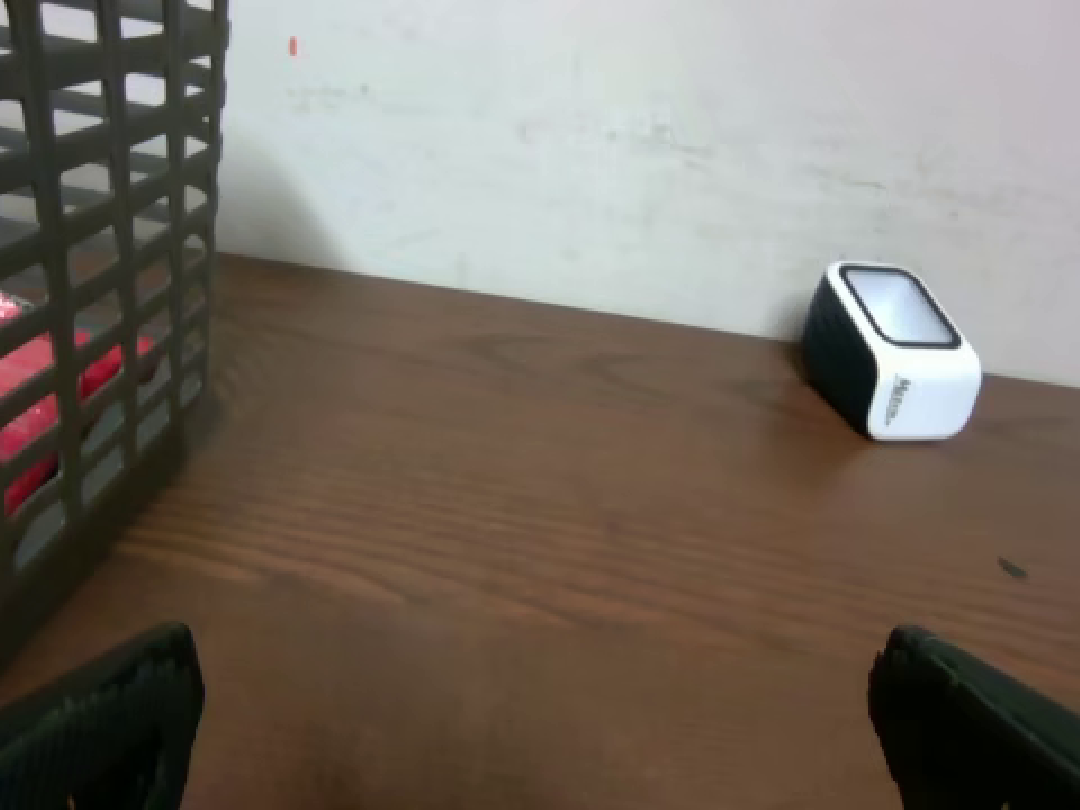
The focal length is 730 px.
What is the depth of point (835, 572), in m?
0.371
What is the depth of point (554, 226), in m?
0.570
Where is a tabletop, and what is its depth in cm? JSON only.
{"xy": [595, 565], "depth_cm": 35.0}
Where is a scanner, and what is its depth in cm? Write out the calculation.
Pixel: (892, 354)
Endpoints: (817, 284), (962, 429)
Size in pixels = sqrt((962 - 817)^2 + (429 - 284)^2) = 205 px
True size: about 13.9 cm
Distance from the camera = focal length * true size / size in pixels = 730 * 13.9 / 205 = 49.5 cm
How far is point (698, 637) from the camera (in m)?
0.323
